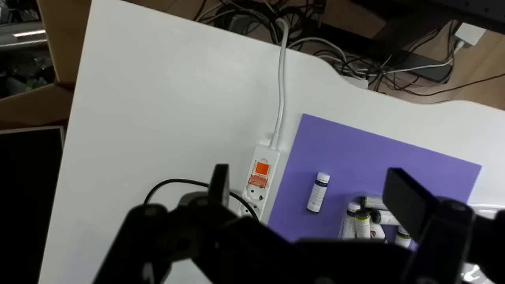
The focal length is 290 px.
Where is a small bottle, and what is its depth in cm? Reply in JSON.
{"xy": [318, 193], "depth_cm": 53.7}
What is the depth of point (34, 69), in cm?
103.3
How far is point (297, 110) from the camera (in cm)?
54.5
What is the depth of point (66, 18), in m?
0.89
